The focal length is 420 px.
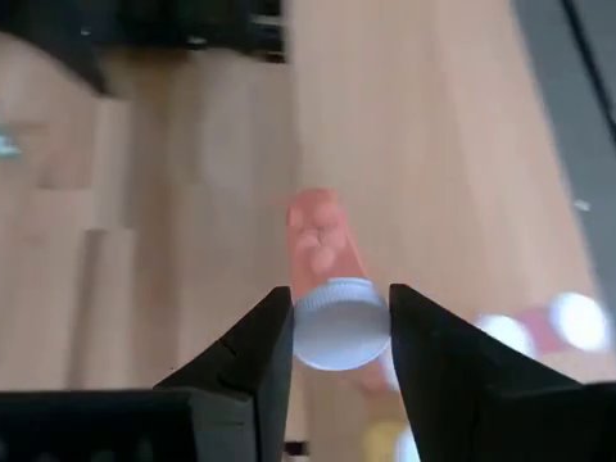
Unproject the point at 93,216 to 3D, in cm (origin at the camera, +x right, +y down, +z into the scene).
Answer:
(-19.4, -1.3, 37.2)

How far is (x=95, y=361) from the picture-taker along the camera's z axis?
0.33 metres

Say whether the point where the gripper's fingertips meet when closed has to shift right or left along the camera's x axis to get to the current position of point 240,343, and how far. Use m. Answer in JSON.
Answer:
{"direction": "left", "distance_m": 0.021}

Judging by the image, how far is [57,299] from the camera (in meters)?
0.34

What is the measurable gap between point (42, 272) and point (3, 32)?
264 mm

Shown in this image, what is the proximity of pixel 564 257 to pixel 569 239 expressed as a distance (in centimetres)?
1.5

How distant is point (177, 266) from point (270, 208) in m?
0.10

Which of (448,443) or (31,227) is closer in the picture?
(448,443)

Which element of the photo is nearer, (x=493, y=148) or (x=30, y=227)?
(x=493, y=148)

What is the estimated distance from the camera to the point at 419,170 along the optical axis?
10.90 inches

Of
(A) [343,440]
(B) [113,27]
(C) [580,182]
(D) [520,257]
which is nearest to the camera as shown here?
(A) [343,440]

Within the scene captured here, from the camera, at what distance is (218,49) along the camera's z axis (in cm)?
46.1

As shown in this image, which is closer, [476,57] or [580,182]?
[476,57]

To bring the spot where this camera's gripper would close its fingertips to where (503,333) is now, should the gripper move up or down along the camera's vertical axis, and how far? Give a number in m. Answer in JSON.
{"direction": "down", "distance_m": 0.026}

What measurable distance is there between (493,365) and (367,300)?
39 millimetres

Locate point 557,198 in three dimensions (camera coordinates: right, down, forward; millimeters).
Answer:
(173, -23, 288)

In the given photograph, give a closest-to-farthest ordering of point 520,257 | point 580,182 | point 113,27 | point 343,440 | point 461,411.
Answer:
point 461,411 → point 343,440 → point 520,257 → point 113,27 → point 580,182

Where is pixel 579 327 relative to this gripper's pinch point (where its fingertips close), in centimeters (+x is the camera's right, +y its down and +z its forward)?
(11.4, 2.6, 7.9)

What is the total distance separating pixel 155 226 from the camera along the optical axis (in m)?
0.38

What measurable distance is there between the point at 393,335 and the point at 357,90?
23.0 centimetres

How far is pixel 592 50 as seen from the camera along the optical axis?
1.87 meters

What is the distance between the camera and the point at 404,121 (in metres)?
0.29

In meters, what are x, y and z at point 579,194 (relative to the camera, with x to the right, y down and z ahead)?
(1.020, -0.137, 1.562)

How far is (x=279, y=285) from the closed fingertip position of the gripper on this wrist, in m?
0.28

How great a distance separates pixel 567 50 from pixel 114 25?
2.05 metres

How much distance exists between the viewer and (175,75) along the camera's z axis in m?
0.44

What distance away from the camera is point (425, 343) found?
0.08 meters
